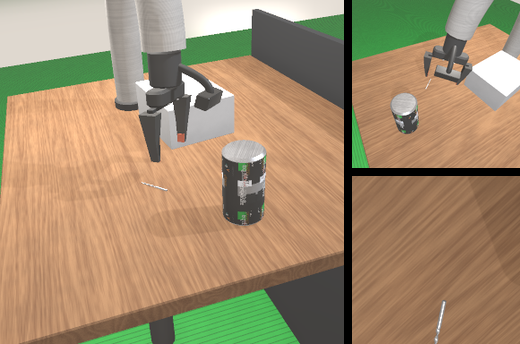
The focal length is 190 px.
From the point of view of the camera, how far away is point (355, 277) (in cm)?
13.2

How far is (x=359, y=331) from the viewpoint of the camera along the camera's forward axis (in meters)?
0.138

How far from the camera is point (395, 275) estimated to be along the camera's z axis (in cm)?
14.4

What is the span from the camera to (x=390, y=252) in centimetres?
14.0

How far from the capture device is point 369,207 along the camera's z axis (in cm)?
13.0
